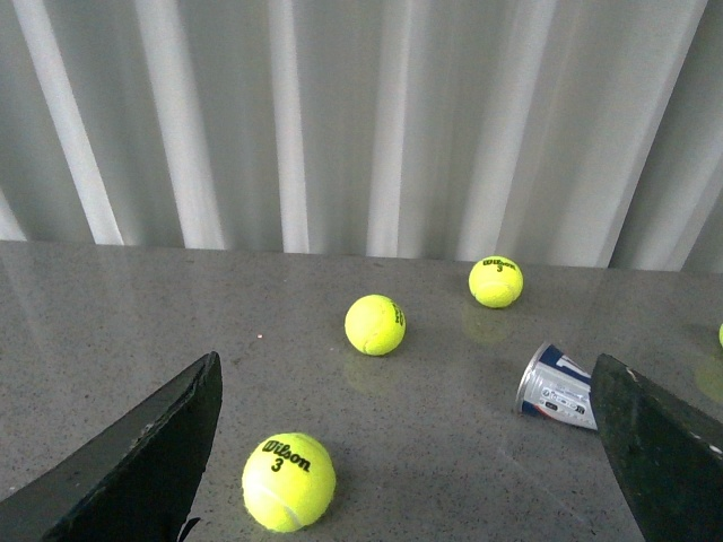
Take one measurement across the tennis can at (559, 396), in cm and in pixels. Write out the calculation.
Actual size: about 5.9 cm
Endpoints: (554, 419), (570, 358)
Size in the image = sqrt((570 - 554)^2 + (419 - 358)^2) = 63 px
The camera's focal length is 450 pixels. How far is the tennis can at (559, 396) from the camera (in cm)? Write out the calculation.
Depth = focal length * actual size / size in the image = 450 * 5.9 / 63 = 42.1 cm
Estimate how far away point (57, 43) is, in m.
0.534
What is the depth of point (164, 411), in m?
0.077
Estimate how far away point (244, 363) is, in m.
0.487
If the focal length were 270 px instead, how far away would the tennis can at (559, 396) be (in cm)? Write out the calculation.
Depth = focal length * actual size / size in the image = 270 * 5.9 / 63 = 25.3 cm
